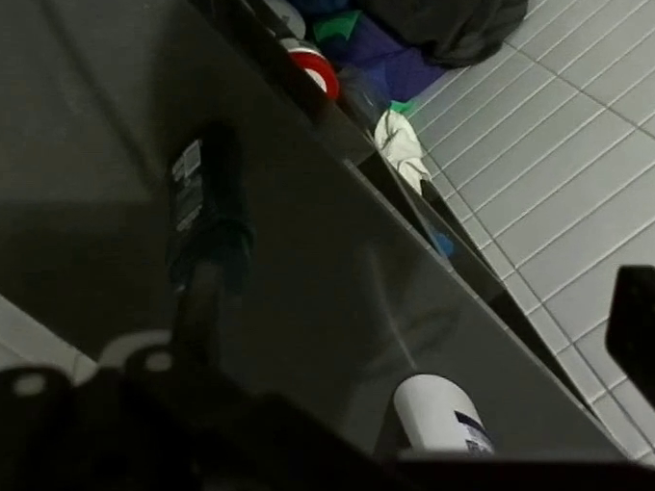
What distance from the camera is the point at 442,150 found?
1226 millimetres

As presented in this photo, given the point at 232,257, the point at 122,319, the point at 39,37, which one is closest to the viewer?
the point at 232,257

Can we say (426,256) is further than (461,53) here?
No

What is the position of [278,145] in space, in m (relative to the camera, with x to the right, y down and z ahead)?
(-0.029, -0.059, 0.410)

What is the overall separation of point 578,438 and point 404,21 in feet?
2.885

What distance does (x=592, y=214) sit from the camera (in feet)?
2.928

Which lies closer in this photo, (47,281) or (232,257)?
(232,257)

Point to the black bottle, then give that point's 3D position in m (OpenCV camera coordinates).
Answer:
(208, 200), at (-0.054, -0.021, 0.319)

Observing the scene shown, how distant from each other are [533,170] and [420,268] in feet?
2.002

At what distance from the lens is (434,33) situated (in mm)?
1272

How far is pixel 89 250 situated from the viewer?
42.7 centimetres

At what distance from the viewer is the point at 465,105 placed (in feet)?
4.164

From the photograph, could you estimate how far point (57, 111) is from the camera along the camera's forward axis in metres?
0.378

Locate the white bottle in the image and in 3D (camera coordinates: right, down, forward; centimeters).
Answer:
(439, 414), at (7.5, 11.3, 48.5)

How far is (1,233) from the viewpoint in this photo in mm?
411

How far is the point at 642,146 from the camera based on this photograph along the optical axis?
90.7cm

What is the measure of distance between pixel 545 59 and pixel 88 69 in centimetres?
97.5

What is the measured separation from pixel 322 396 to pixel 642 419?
1.145 ft

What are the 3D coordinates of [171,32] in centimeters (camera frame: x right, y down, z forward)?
(-8.3, -11.4, 36.7)
